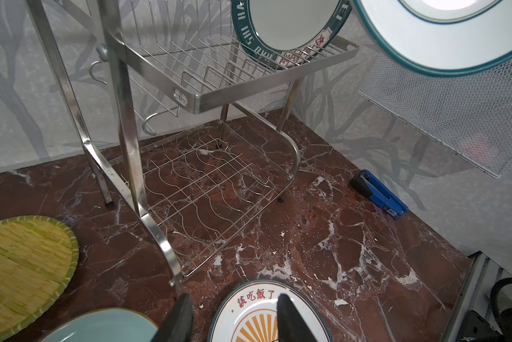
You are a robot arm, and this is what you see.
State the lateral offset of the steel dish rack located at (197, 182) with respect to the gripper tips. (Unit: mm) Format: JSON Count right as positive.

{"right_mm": -91}

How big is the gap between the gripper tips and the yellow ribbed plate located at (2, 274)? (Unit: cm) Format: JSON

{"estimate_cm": 41.9}

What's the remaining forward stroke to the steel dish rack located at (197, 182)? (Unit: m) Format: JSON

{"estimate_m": 0.406}

